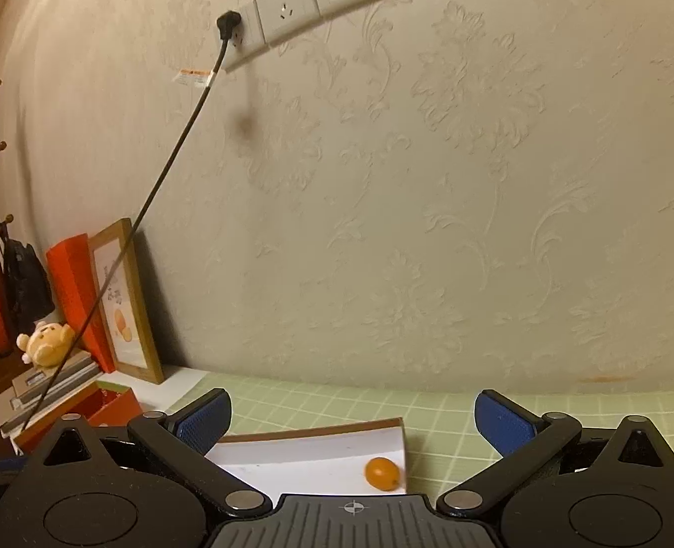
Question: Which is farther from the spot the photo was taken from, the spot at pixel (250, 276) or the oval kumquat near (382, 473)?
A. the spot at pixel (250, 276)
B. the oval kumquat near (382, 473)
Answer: A

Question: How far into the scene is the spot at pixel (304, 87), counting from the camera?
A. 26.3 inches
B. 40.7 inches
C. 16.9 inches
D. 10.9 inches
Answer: C

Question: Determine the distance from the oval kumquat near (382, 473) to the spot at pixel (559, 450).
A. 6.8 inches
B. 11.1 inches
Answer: B

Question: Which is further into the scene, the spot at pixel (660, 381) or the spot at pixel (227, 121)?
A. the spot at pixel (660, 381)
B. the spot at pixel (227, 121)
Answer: B

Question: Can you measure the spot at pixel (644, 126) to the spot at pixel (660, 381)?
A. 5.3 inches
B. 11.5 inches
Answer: B

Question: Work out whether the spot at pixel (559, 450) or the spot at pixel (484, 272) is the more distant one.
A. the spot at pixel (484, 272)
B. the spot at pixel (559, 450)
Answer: A

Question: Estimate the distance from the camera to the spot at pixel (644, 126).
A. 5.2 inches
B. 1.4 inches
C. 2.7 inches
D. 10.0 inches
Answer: D

